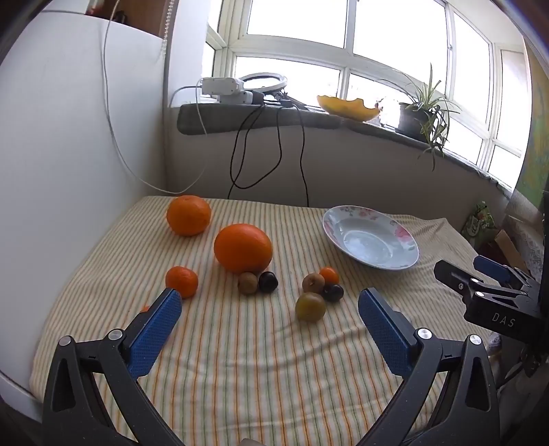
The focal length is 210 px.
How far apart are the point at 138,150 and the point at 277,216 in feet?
1.117

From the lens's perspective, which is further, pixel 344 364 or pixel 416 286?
pixel 416 286

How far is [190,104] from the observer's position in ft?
1.460

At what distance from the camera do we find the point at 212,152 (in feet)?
1.670

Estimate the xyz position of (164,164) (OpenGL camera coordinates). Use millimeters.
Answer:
(-297, 179, -520)

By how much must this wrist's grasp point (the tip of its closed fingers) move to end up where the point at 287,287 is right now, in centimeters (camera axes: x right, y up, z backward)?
(2.1, -4.0, -12.7)

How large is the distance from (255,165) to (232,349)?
1.474ft

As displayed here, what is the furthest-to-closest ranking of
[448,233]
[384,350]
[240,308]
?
[448,233]
[240,308]
[384,350]

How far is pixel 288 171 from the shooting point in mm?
541

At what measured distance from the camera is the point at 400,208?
61.1 cm

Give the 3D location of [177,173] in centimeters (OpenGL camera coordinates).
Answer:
(-26.1, 15.4, -53.9)

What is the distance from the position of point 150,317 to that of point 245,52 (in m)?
1.338

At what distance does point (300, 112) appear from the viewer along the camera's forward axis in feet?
1.524

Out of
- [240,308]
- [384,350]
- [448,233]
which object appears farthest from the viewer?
[448,233]

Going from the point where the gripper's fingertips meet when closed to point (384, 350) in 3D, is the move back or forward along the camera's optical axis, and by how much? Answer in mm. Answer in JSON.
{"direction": "back", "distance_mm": 61}

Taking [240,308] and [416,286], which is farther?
[416,286]

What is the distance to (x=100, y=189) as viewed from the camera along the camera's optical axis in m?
0.270

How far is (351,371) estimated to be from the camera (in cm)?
16.0

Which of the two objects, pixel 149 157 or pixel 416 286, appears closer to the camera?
pixel 416 286

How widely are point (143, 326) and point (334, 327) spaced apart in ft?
0.645

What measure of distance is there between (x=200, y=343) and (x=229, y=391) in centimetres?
5.8

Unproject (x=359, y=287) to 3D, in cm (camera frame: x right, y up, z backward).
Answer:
(12.3, -8.1, -26.2)

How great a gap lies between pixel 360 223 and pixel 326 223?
96 millimetres

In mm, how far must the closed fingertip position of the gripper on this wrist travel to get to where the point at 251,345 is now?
97

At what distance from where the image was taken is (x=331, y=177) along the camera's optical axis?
55.6 cm

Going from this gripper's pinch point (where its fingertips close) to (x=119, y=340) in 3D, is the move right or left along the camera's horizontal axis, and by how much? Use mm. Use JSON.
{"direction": "left", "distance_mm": 56}

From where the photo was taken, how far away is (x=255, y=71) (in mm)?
1002
